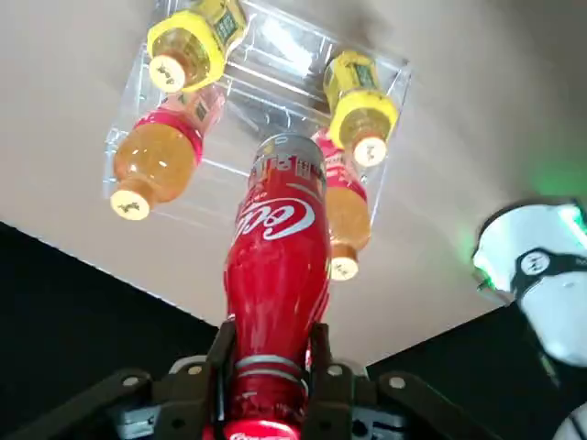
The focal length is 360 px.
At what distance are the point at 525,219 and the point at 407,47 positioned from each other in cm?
35.4

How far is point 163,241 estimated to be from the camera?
27.87 inches

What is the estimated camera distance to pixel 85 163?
1.950 ft

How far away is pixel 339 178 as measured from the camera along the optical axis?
0.360m

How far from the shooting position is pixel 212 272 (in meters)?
0.763

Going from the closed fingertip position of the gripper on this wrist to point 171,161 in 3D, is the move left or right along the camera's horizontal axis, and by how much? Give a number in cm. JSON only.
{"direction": "left", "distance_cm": 9.6}

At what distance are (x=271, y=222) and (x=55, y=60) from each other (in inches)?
20.06

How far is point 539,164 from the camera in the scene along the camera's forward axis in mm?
565

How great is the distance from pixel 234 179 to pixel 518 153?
0.457 metres

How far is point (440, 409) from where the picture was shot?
0.089 m

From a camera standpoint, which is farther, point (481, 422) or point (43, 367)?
point (481, 422)

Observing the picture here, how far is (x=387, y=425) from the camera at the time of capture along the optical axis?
9.7 cm

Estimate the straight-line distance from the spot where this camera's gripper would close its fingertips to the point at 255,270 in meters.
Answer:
0.036

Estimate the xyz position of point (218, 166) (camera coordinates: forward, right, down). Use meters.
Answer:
(0.588, -0.126, -0.097)

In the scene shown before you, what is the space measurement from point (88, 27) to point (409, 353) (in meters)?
0.965

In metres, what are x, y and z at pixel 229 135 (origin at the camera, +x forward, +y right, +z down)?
(0.551, -0.101, -0.139)

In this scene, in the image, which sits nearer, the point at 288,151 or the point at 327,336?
the point at 327,336

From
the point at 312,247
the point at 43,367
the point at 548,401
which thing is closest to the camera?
the point at 312,247

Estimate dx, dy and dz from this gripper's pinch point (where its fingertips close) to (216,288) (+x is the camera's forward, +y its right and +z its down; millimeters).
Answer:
(641, -167, 91)

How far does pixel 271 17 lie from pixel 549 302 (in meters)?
0.545

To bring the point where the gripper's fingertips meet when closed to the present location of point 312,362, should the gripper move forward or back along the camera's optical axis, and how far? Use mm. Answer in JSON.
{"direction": "back", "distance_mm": 39}

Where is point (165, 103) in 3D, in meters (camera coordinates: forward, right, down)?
(0.343, -0.125, -0.118)

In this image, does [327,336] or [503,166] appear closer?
[327,336]

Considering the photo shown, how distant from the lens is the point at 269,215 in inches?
6.47

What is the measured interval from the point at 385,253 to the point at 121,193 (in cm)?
54.6

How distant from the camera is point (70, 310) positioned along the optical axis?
712 mm

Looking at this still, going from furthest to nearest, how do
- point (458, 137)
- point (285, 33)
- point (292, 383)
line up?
point (458, 137) → point (285, 33) → point (292, 383)
